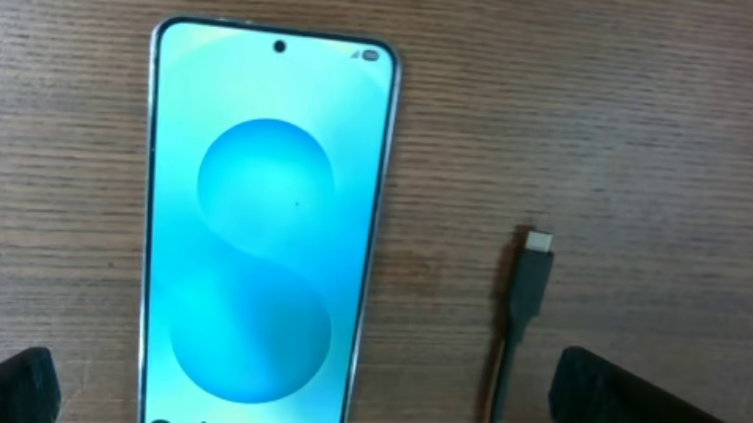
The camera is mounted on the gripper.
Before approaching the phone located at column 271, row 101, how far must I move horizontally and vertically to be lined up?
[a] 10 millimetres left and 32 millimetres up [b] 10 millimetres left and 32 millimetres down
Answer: [a]
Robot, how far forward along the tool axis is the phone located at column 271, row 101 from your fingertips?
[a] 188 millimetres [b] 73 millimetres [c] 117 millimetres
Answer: [b]
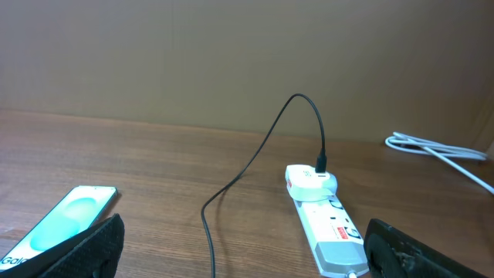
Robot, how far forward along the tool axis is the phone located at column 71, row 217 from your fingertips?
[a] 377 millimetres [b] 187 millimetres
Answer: [b]
